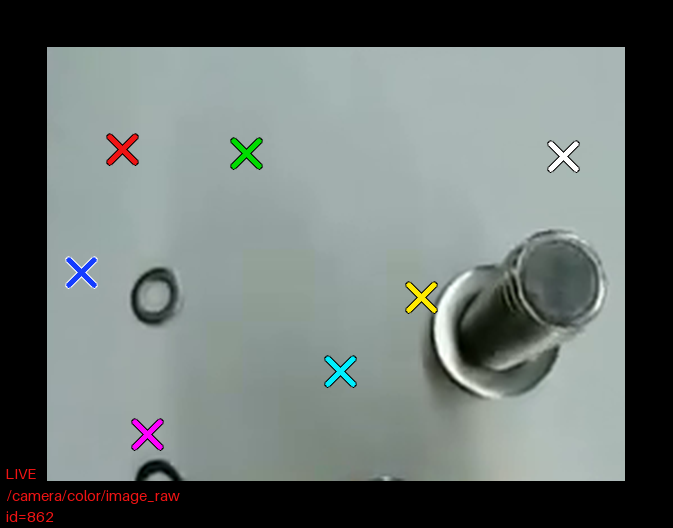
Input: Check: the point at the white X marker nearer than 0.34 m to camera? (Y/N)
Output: Y
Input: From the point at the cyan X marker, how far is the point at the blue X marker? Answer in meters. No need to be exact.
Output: 0.10 m
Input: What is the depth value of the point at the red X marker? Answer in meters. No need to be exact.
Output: 0.17 m
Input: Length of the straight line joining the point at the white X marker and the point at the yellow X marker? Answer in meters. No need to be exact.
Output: 0.07 m
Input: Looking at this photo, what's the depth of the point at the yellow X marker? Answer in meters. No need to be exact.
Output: 0.14 m
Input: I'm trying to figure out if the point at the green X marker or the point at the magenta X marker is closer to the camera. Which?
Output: The point at the magenta X marker
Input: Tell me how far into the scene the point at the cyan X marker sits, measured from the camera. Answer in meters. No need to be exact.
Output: 0.14 m
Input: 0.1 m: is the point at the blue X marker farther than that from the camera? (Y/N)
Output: Y
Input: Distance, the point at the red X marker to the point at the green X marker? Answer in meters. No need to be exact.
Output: 0.05 m
